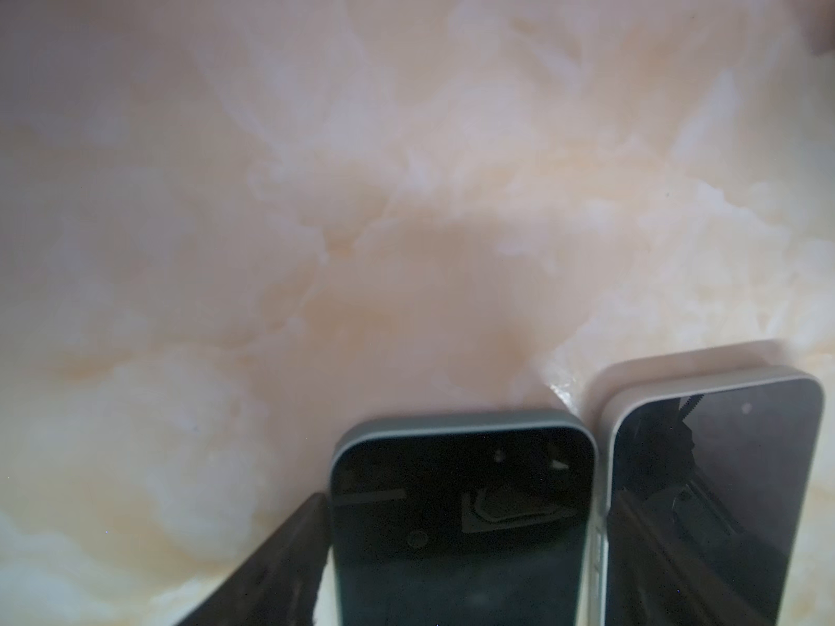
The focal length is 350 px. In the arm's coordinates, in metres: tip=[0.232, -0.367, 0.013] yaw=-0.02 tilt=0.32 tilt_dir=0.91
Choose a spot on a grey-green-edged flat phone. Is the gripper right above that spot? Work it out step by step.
Grey-green-edged flat phone: at (462, 521)
Going straight down, the gripper lands at: (464, 512)
Offset right in the image ≈ 0.000 m
Offset up in the image ≈ -0.003 m
Image right, in the arm's axes = (cos(yaw), sin(yaw)) = (cos(-0.02), sin(-0.02)) = (1.000, -0.020)
Image up, in the arm's axes = (-sin(yaw), cos(yaw)) = (0.020, 1.000)
Move = offset right * image right + offset up * image up = 0.000 * (1.000, -0.020) + (-0.003) * (0.020, 1.000) = (0.000, -0.003) m
New position = tip + move = (0.232, -0.367) + (0.000, -0.003) = (0.232, -0.370) m
Length of the move = sqrt(0.000^2 + (-0.003)^2) = 0.003 m
Lined up (within 0.02 m)? 0.003 < 0.02, so yes
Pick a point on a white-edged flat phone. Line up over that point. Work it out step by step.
White-edged flat phone: at (713, 498)
Going straight down, the gripper lands at: (464, 512)
Offset right in the image ≈ 0.080 m
Offset up in the image ≈ -0.007 m, ignoring height (the point only appears above the landing spot because of the viewpoint)
Image right, in the arm's axes = (cos(yaw), sin(yaw)) = (cos(-0.02), sin(-0.02)) = (1.000, -0.020)
Image up, in the arm's axes = (-sin(yaw), cos(yaw)) = (0.020, 1.000)
Move = offset right * image right + offset up * image up = 0.080 * (1.000, -0.020) + (-0.007) * (0.020, 1.000) = (0.080, -0.009) m
New position = tip + move = (0.232, -0.367) + (0.080, -0.009) = (0.312, -0.376) m
Length of the move = sqrt(0.080^2 + (-0.009)^2) = 0.081 m
Lined up before the move (within 0.02 m)? 0.081 >= 0.02, so no
